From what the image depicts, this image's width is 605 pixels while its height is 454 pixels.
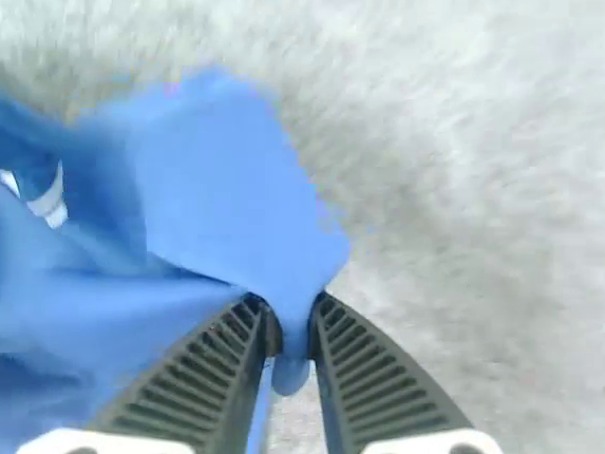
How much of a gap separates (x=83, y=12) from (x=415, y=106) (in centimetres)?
19.1

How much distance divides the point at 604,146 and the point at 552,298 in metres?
0.104

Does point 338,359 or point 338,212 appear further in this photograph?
point 338,212

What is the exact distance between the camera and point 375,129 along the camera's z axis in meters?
0.280

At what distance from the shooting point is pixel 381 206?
0.280 metres

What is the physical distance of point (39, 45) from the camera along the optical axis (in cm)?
25.6

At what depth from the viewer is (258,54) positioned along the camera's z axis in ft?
0.887

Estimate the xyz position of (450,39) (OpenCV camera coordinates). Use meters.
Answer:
(0.090, -0.114, 0.285)

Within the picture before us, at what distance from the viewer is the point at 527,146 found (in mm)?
293

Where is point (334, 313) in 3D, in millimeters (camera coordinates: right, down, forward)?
(8, 22, 123)

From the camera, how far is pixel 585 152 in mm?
298

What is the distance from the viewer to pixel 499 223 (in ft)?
0.953

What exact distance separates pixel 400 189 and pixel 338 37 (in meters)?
0.096

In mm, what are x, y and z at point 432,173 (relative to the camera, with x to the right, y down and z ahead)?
(79, -32, 285)

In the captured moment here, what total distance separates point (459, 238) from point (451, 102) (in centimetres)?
8.3

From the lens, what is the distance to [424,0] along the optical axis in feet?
0.927

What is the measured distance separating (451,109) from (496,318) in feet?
0.432

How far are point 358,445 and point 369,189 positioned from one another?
209 millimetres

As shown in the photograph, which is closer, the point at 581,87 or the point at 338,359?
the point at 338,359

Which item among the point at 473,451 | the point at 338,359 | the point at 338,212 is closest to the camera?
the point at 473,451

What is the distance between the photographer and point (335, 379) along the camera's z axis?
0.098 metres

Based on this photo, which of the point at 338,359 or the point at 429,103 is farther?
the point at 429,103

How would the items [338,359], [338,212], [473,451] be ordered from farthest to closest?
[338,212], [338,359], [473,451]
